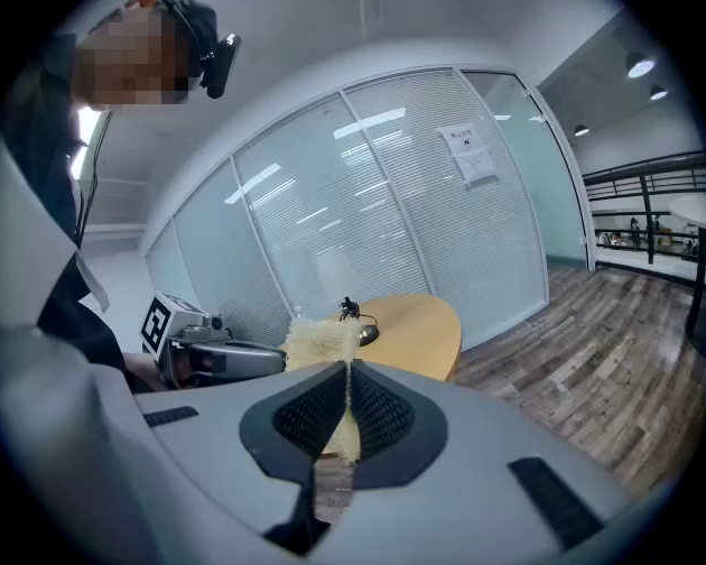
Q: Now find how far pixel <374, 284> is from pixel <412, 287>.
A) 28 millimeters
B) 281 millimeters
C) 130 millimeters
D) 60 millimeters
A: B
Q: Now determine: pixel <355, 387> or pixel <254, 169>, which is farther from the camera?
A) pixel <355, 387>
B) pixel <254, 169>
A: B
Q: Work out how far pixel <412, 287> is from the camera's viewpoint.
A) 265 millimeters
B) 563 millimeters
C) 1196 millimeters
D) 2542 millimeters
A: C
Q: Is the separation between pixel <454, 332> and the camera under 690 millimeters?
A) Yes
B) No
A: A
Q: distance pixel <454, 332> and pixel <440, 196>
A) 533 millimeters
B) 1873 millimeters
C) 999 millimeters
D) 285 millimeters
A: C
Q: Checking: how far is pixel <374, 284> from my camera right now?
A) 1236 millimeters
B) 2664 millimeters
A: A
